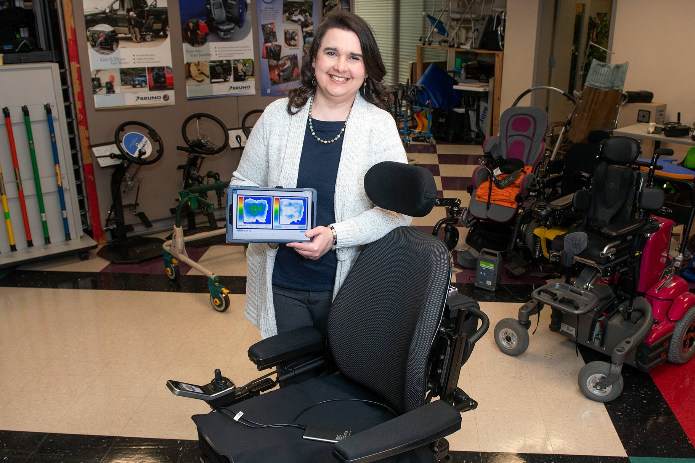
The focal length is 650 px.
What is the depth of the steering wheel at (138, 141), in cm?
427.3
